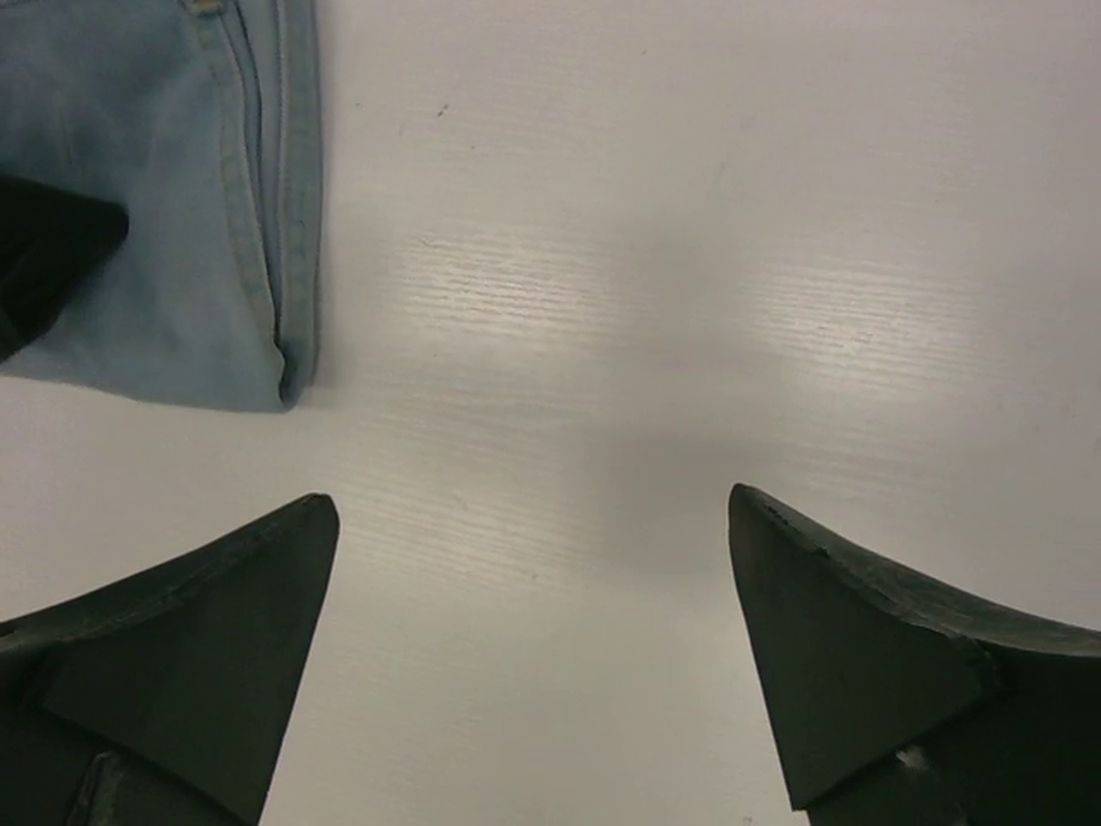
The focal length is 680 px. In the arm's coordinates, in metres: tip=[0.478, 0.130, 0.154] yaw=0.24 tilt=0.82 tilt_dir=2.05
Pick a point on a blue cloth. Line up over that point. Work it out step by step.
Blue cloth: at (169, 110)
Going straight down, the gripper lands at: (617, 441)
Offset right in the picture: about -0.176 m
Offset up in the picture: about 0.134 m
Picture right, in the arm's axes = (cos(yaw), sin(yaw)) = (cos(0.24), sin(0.24)) = (0.971, 0.238)
Picture up, in the arm's axes = (-sin(yaw), cos(yaw)) = (-0.238, 0.971)
Move = offset right * picture right + offset up * picture up = -0.176 * (0.971, 0.238) + 0.134 * (-0.238, 0.971) = (-0.203, 0.088) m
Goal = tip + move = (0.478, 0.130) + (-0.203, 0.088) = (0.275, 0.218) m
Distance to move = sqrt((-0.203)^2 + 0.088^2) = 0.221 m
Lined up before the move (within 0.02 m)? 0.221 >= 0.02, so no
